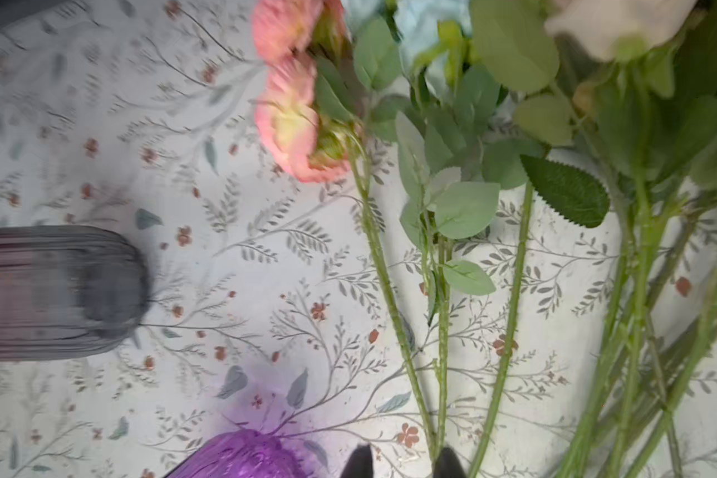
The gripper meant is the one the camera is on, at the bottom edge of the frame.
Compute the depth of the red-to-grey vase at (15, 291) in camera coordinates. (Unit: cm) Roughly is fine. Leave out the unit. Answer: 25
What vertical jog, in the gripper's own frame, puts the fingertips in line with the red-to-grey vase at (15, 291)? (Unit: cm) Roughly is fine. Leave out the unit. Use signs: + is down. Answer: 4
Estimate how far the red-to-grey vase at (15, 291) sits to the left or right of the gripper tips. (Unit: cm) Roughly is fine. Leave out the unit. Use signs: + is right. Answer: -25
